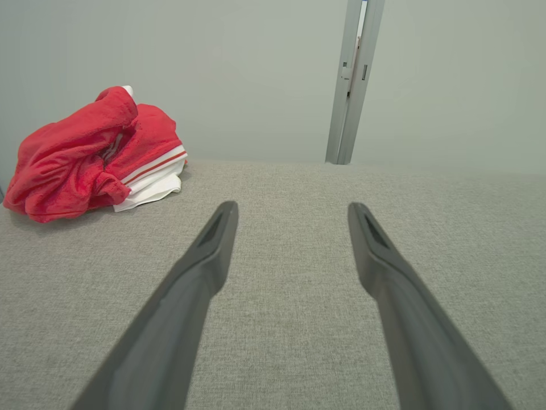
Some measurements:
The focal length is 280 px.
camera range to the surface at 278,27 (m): 0.606
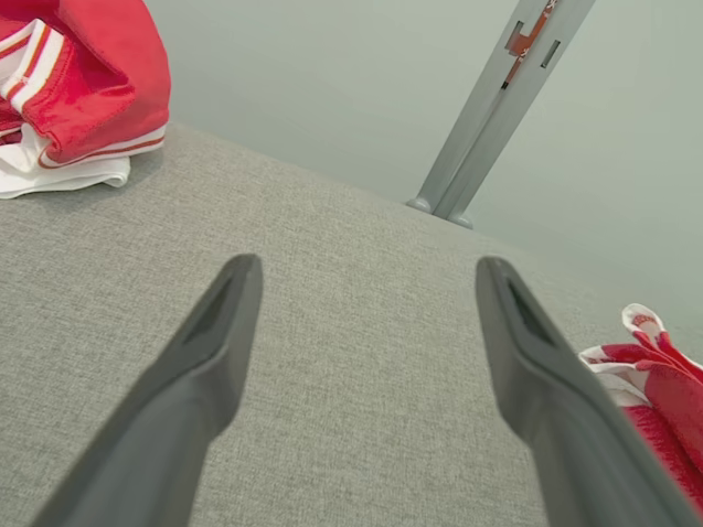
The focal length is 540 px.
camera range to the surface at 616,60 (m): 0.639
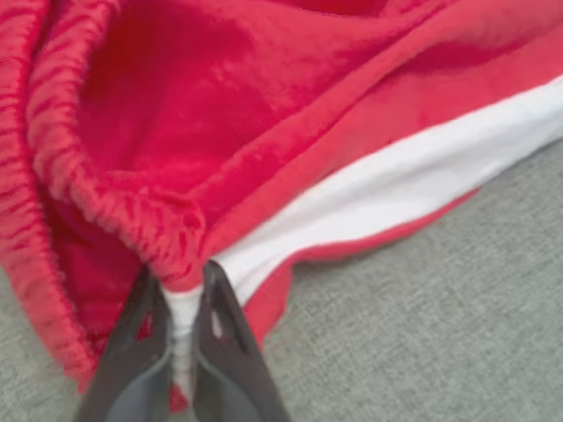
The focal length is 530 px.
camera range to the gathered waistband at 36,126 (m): 0.088
